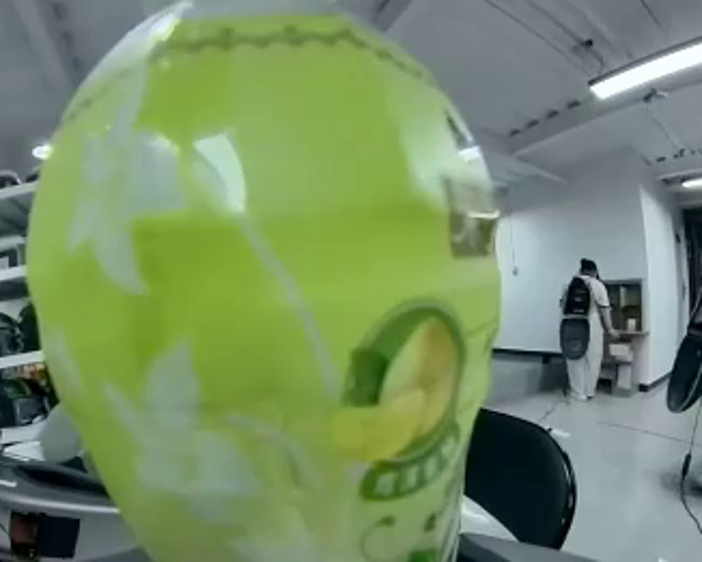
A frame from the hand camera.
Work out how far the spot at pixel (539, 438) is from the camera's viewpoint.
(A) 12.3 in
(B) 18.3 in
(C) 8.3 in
B
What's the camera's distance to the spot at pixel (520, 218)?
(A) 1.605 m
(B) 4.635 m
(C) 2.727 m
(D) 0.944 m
B
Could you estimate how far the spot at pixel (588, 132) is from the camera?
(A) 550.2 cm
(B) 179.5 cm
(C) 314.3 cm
C
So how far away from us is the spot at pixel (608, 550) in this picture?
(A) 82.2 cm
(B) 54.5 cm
A
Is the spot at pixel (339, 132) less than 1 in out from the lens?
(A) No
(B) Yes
A
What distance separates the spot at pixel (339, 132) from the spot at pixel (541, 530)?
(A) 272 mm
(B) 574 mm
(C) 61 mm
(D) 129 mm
B
